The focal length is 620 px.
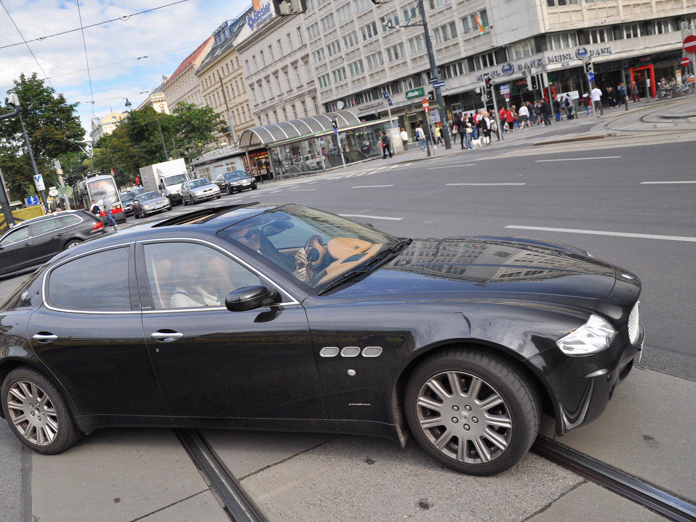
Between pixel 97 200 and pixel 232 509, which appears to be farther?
pixel 97 200

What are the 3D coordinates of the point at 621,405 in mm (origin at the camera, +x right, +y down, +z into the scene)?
(1572, 830, 3603)

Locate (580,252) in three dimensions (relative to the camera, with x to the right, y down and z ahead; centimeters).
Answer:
(150, -5, 405)

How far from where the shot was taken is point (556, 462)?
125 inches

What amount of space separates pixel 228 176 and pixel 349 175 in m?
12.2

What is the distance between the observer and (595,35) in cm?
5274

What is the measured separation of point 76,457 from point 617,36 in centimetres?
6069

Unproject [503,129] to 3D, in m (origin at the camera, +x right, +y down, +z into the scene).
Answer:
(10.62, -8.99, 42.75)

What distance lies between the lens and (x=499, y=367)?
2.97 m

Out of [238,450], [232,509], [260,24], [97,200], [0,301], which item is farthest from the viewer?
[260,24]

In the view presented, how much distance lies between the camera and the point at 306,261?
150 inches

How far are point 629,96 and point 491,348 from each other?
6064cm

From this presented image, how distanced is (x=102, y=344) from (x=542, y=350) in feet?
8.96

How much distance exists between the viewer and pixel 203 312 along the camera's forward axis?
12.1ft

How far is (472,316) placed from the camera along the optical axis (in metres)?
3.00

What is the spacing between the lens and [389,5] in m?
57.4

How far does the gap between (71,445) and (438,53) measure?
5556 centimetres

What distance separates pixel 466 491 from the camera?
10.0ft

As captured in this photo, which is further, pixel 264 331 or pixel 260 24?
pixel 260 24

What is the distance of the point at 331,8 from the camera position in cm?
6585

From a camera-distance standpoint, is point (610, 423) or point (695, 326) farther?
point (695, 326)

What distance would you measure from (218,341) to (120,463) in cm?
131

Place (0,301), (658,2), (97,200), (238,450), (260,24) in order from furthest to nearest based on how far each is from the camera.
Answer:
(260,24), (658,2), (97,200), (0,301), (238,450)
